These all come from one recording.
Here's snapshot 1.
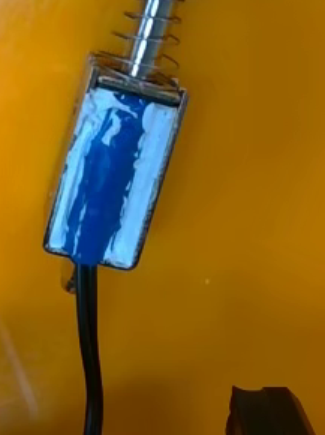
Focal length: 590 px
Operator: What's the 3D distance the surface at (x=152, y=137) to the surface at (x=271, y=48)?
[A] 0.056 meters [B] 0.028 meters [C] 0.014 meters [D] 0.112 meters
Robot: B
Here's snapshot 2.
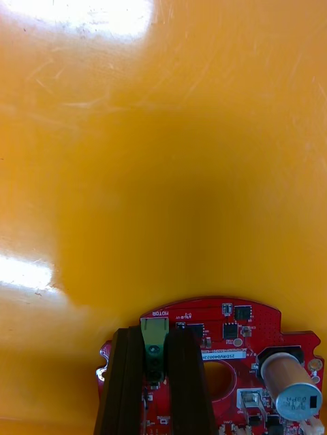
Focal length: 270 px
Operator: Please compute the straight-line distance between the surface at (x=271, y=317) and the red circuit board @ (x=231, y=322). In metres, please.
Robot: 0.016 meters.
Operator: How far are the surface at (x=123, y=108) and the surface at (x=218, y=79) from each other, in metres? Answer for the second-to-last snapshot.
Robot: 0.022 meters.
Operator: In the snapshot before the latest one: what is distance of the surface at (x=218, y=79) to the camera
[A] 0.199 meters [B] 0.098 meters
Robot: B
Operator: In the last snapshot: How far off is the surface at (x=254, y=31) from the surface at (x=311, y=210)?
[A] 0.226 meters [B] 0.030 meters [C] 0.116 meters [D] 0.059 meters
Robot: D
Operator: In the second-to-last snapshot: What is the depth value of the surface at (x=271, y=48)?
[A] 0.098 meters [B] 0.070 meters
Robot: A
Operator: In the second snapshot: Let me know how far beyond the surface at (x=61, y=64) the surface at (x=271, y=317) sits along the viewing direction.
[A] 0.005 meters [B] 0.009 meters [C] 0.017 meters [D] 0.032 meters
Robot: D
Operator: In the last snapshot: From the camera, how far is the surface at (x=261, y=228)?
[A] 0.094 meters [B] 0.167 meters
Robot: A
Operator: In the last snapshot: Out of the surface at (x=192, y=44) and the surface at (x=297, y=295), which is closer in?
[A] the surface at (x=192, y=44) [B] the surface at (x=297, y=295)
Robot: A
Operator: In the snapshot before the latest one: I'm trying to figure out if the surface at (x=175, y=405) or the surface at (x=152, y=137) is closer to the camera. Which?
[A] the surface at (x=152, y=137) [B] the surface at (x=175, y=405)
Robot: A
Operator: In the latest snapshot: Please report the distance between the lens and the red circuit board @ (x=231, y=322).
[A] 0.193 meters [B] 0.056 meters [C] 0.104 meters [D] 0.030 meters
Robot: C
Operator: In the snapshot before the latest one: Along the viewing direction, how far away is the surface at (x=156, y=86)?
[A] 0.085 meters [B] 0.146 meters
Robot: A
